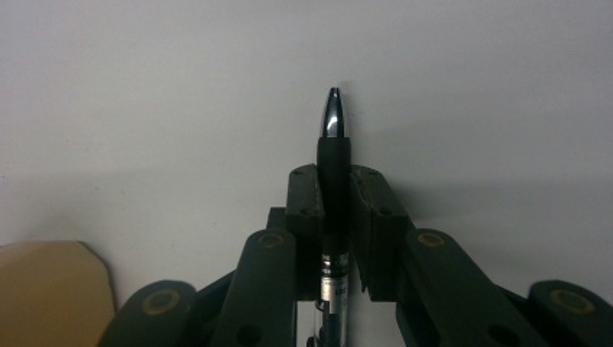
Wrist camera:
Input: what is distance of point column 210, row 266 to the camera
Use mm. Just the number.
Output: 130
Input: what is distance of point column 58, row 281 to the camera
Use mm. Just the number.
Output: 124
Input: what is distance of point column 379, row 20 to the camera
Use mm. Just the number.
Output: 97
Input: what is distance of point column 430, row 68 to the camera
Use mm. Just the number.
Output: 95
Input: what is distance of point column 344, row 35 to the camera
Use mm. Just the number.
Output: 100
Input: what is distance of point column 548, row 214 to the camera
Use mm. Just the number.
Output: 91
